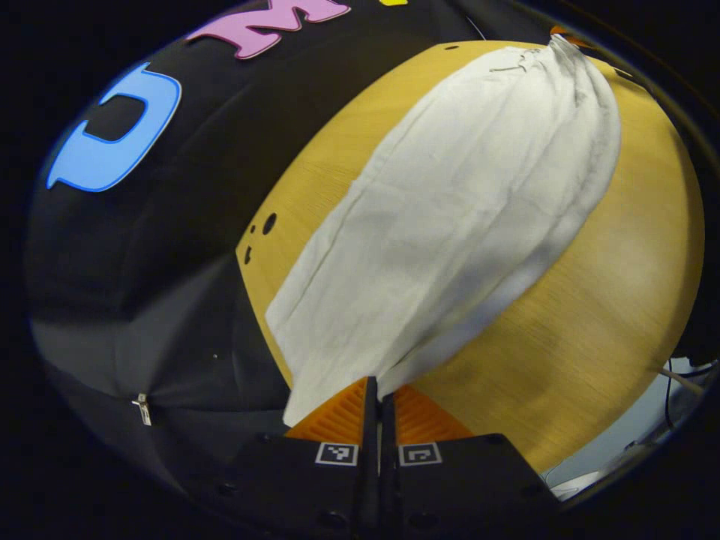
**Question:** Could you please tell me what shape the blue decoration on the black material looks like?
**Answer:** It is curved like a letter U or a horseshoe.

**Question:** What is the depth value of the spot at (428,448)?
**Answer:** about 6.1 cm

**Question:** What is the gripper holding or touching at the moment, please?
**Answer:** It seems to be white fabric.

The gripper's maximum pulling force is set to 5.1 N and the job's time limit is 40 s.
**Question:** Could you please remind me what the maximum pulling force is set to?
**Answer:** The maximum pulling force is set to 5.1 N.

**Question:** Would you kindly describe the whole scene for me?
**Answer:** A long piece of white fabric is stretched across a light wooden surface, with a gripper with orange fingers at the bottom of the view. Black material with colourful letter-like decorations is on the left, and another orange tip is visible at the far end of the fabric.

